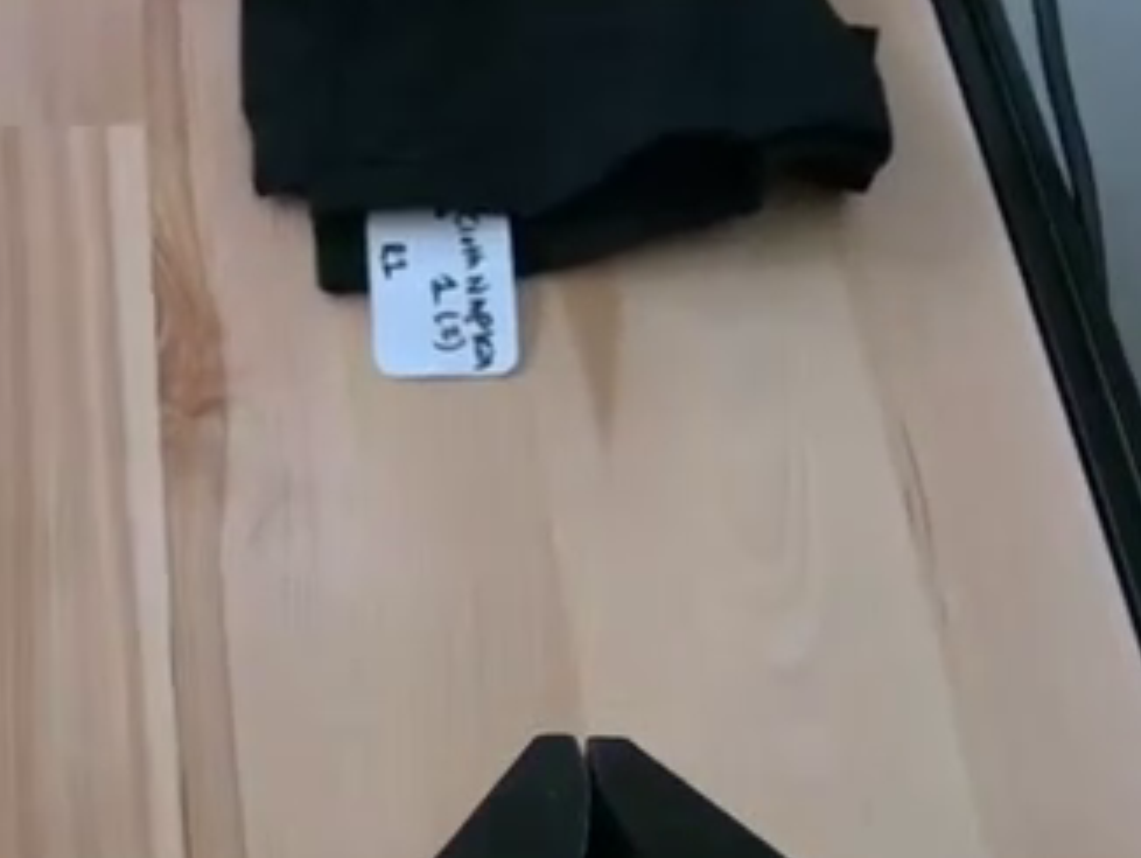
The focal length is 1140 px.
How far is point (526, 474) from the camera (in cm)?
26.9
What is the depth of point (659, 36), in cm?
28.6
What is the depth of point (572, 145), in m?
0.281
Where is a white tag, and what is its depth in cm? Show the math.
Position in the image: (439, 253)
Endpoints: (442, 211), (442, 376)
Size in the image = 376 − 211 = 165 px
Physical size ≈ 4.2 cm
Depth = focal length × physical size ÷ size in the image = 1140 × 4.2 ÷ 165 = 29.0 cm
